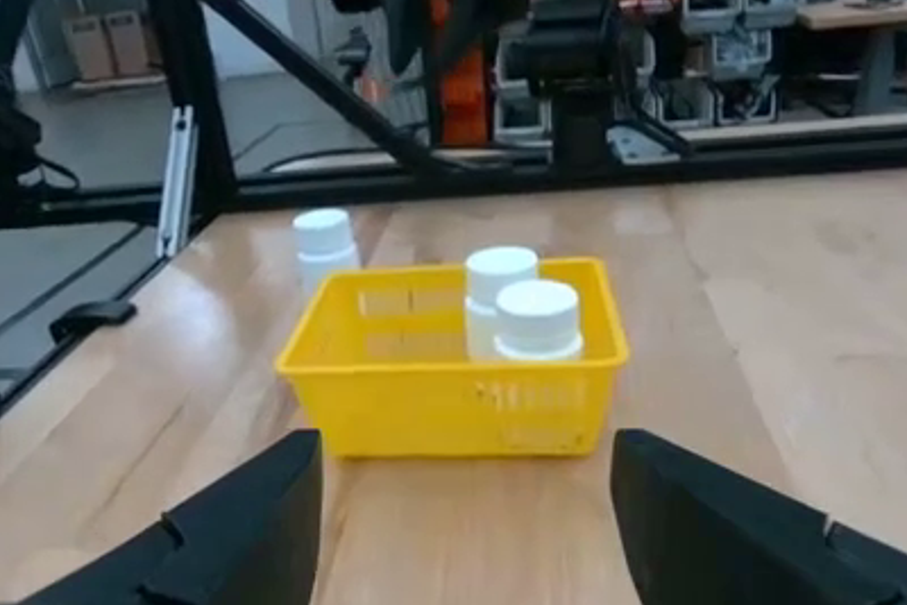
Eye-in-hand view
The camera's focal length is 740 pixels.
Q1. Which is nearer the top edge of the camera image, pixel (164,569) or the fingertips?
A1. The fingertips are nearer the top of the camera image than pixel (164,569).

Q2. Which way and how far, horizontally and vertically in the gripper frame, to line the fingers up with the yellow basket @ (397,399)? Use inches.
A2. Go 0.4 in to the left and 3.5 in down.

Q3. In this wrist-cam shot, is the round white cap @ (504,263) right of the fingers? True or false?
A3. True.

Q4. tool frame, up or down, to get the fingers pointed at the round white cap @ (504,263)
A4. Go down.

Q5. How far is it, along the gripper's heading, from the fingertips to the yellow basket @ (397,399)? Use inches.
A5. 8.0 in.

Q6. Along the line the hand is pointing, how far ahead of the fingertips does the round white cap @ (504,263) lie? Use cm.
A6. 25.5 cm in the pointing direction.

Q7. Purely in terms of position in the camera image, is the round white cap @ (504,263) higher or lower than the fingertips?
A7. The round white cap @ (504,263) is higher in the camera image.

